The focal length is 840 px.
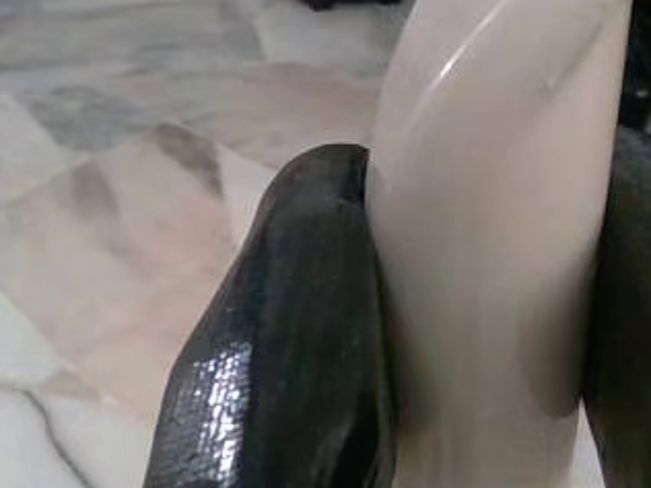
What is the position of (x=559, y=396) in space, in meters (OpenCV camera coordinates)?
(0.022, 0.014, 0.079)

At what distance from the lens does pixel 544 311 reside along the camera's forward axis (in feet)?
0.23

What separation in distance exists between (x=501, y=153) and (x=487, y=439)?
0.108 ft

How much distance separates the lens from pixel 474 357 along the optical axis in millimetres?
74

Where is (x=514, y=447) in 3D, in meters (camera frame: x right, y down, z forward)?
(0.019, 0.020, 0.084)

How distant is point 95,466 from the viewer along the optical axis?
93.4 centimetres

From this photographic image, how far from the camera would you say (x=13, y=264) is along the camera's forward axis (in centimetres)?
114.9

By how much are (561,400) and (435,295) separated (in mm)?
18

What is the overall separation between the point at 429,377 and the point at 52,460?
0.94 meters

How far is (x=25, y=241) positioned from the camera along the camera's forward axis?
1.18 m

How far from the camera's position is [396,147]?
67mm

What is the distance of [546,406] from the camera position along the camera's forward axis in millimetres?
79

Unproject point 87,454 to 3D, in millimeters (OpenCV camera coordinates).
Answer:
(-258, 227, 945)

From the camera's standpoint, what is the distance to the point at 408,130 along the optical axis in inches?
2.58

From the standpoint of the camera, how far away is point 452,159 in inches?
2.51
